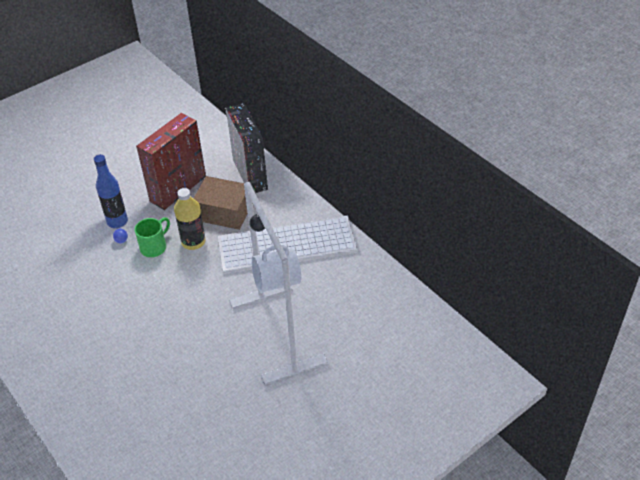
- Please tell me the depth of the bottle located at 109,194 as seen from the camera.
- 230 cm
- What's the distance between the mug located at 151,236 and the surface at 209,187?
- 23 cm
- In this picture, how far from the camera is the mug located at 151,236?
- 226 cm
- Ranking the surface at 209,187 and the surface at 617,146 by distance from the camera, which comes out farther?
- the surface at 617,146
- From this vantage point, how far off is the surface at 383,396?
- 200 cm
- For the log: distance between the bottle located at 109,194 and the box located at 171,160?
- 19 cm
- Camera-wise, the surface at 210,197 or the surface at 198,42, which is closer?
- the surface at 210,197
- The surface at 383,396 is how far from the surface at 594,173?
- 197 cm
